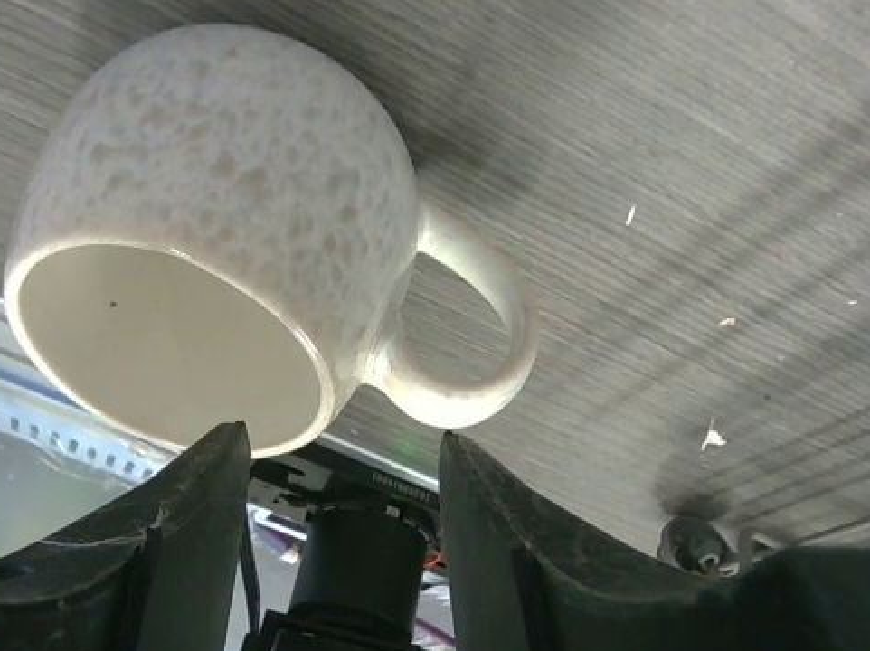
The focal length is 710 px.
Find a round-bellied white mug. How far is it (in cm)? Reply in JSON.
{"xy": [226, 196], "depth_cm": 13.5}
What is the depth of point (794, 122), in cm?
17.4
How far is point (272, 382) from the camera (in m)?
0.19
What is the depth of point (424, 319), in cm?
26.0
